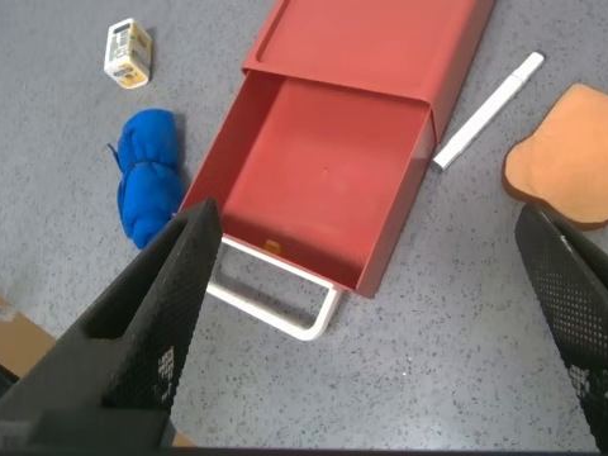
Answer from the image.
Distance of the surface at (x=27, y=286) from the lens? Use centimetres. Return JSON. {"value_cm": 53.6}
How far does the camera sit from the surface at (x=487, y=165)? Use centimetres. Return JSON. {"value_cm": 36.7}
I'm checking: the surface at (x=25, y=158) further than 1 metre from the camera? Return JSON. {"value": false}
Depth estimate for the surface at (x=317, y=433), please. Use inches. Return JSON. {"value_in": 13.8}
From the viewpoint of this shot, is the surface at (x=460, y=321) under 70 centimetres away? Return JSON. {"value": true}
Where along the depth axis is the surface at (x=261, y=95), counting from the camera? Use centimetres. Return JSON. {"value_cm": 44.5}
